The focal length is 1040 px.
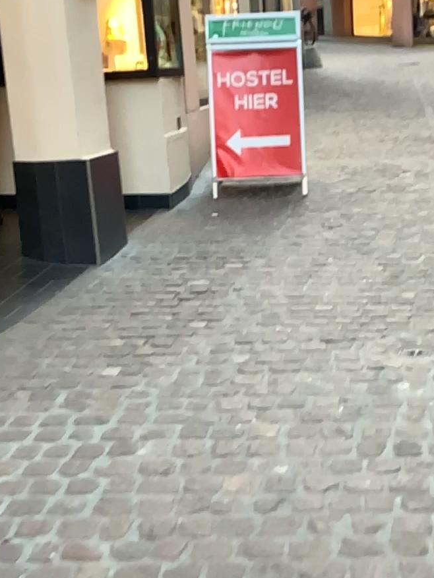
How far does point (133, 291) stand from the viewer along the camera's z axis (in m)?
4.69

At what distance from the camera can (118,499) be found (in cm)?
275

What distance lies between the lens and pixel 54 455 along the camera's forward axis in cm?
305

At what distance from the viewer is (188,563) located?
2.41 meters

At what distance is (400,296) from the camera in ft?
14.3

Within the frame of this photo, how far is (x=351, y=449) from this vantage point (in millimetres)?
2942

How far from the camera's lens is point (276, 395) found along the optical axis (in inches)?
133

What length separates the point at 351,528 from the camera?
2.51m
